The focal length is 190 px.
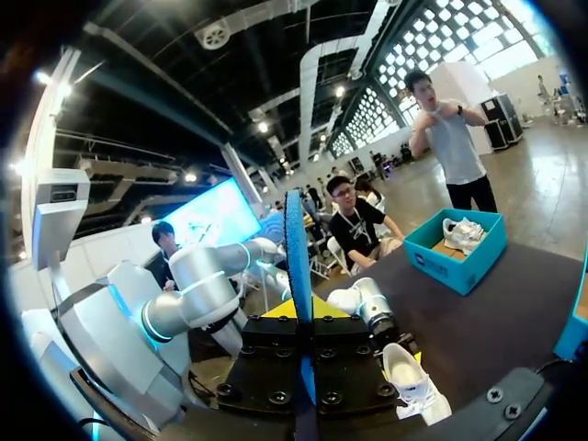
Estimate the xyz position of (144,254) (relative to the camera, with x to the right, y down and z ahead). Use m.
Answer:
(-2.551, 0.457, 2.221)

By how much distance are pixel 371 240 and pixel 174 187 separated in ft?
21.081

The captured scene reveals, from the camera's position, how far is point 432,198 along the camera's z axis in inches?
127.65

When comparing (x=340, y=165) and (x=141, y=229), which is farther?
(x=340, y=165)

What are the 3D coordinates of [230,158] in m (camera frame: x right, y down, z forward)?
(-2.623, -2.301, 5.957)

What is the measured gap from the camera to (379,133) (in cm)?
693.3

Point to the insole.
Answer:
(296,248)

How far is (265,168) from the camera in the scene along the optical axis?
7.382 metres

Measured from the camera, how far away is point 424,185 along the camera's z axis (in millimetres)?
4160

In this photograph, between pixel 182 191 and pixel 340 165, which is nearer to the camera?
pixel 182 191

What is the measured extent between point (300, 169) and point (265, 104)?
2955 mm

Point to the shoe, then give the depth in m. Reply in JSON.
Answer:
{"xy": [409, 377], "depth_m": 0.277}

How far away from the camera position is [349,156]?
7230 millimetres

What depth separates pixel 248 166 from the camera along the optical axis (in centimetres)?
724.5

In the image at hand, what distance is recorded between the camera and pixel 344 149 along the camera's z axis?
7.615m

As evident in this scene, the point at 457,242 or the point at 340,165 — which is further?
the point at 340,165

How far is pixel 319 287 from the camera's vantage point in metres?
2.813

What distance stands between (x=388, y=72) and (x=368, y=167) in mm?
4071

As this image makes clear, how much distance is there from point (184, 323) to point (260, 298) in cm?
351.8
